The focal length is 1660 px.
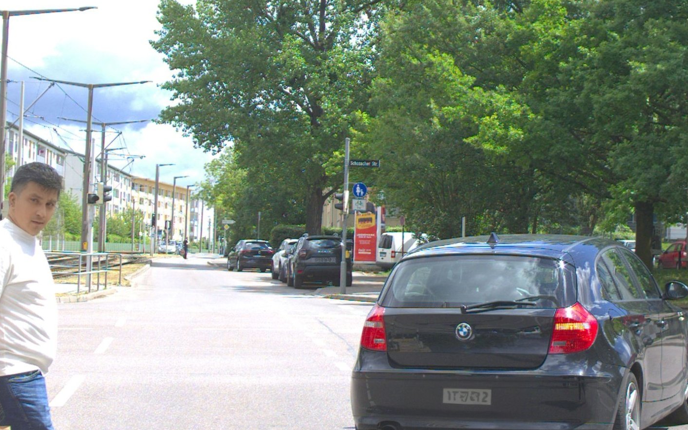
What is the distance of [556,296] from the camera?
998 cm

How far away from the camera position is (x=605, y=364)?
9.46 meters

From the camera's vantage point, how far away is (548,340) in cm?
934

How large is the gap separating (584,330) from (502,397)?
61cm

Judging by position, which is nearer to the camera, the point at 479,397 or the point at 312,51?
the point at 479,397

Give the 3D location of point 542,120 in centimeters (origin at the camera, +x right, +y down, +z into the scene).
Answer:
(513, -243, 4307)

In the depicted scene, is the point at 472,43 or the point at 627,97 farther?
the point at 472,43

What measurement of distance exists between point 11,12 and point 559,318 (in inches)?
2136

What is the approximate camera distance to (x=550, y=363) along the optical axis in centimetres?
913

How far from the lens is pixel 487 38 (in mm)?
46938

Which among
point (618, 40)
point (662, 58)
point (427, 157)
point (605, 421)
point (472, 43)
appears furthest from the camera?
point (472, 43)

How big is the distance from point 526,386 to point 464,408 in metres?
0.38

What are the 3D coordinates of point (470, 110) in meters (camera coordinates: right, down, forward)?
(3.34, -2.75, 44.14)

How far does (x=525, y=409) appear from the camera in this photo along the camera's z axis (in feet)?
30.6

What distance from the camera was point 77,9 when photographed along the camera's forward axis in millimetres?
61478

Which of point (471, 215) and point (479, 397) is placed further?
point (471, 215)

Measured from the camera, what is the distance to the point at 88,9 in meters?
61.5

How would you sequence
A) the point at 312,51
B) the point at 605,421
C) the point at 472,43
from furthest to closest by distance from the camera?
the point at 312,51
the point at 472,43
the point at 605,421

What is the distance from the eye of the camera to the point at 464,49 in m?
51.1

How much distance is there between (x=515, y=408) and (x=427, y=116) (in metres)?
40.3

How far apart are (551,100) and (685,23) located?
415 centimetres

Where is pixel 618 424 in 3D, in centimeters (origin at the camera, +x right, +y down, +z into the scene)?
(155, 118, 940)

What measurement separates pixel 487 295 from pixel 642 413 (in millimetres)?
1145
